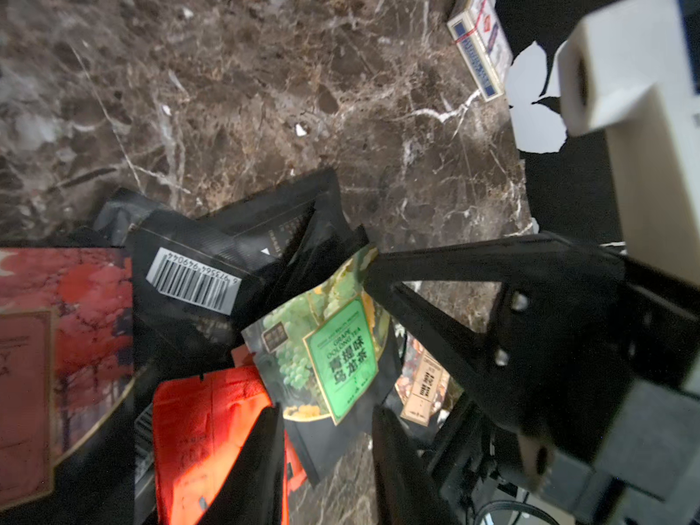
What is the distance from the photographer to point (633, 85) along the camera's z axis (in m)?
0.08

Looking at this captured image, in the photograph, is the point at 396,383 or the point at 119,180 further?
the point at 396,383

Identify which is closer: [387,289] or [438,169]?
[387,289]

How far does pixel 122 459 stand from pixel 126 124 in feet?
0.37

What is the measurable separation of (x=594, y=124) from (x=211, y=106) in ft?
0.49

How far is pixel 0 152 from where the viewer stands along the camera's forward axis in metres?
0.09

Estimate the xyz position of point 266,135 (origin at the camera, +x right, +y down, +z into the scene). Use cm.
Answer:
(-4.4, -6.2, 14.9)

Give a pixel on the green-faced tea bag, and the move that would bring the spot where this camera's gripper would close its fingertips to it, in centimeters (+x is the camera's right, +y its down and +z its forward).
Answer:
(333, 346), offset (-0.4, -1.1, 4.3)

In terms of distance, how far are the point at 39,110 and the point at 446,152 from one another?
260 millimetres

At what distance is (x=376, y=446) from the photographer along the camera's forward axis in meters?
0.09

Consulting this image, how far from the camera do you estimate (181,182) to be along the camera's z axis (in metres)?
0.12

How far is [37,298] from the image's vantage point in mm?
86

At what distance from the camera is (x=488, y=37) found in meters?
0.29

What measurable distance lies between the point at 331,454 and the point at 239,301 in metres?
0.09

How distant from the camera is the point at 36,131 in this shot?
0.303 ft

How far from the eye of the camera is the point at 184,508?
0.350 feet

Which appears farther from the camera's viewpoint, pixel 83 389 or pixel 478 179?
pixel 478 179

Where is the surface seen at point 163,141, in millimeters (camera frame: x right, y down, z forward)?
(-78, -47, 118)
